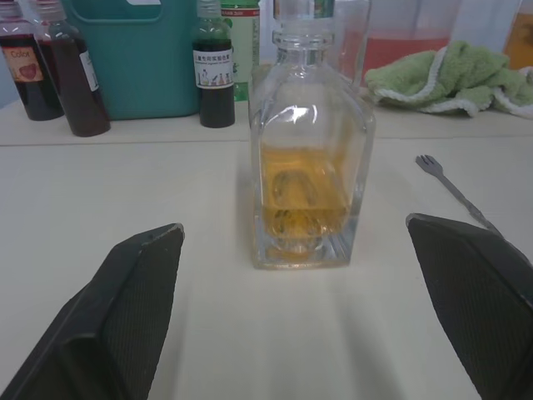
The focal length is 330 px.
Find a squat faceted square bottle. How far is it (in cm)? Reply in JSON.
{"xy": [311, 125], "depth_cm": 14.5}
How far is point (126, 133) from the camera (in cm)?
33.2
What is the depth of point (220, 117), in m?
0.340
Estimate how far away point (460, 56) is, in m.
0.376
